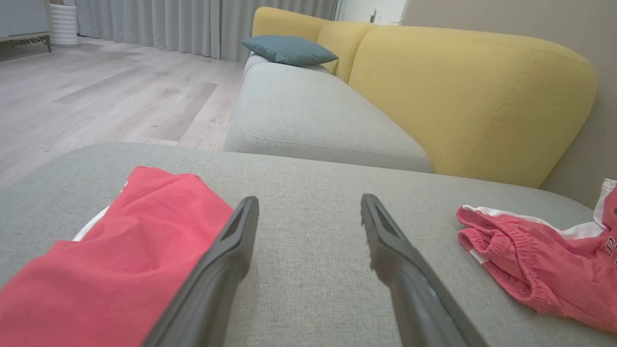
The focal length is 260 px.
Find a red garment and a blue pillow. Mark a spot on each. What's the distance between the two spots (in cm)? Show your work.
Red garment: pixel (76, 308), depth ≈ 13.7 cm
Blue pillow: pixel (287, 50), depth ≈ 156.3 cm
Offset across the image ≈ 86.4 cm
Depth offset = 156.3 - 13.7 = 142.6 cm
Distance = √(offset across the image² + depth offset²) = √(86.4² + 142.6²) = 166.7 cm
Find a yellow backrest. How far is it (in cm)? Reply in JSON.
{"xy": [486, 94], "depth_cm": 62.3}
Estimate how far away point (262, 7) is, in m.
2.61
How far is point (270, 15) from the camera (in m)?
2.54
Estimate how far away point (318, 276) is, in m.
0.24
